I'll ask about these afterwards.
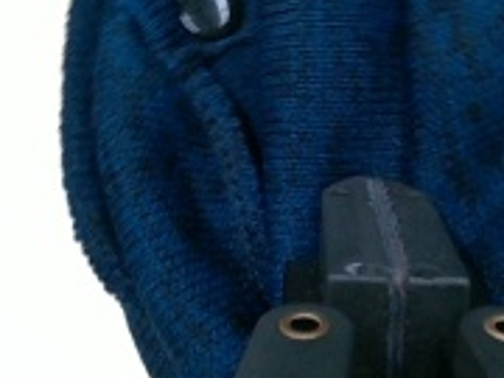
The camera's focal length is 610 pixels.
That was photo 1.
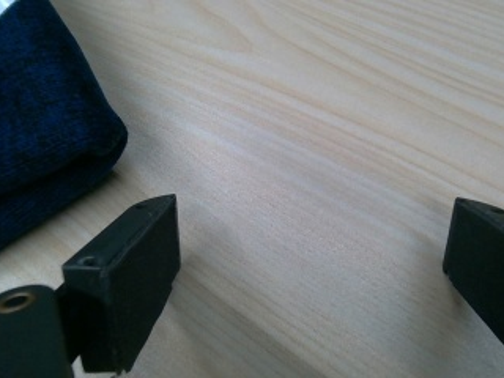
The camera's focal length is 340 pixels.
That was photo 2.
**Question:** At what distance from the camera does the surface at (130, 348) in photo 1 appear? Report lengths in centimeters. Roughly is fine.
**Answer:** The surface at (130, 348) in photo 1 sits 12 cm from the camera.

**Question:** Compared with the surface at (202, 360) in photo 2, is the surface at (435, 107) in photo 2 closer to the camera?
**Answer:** No.

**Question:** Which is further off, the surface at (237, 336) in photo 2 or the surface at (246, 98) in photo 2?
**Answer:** Of the two, the surface at (237, 336) in photo 2 and the surface at (246, 98) in photo 2, the farther is the surface at (246, 98) in photo 2.

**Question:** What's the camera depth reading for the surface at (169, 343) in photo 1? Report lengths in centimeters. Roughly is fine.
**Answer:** The range from the camera to the surface at (169, 343) in photo 1 is 10 cm.

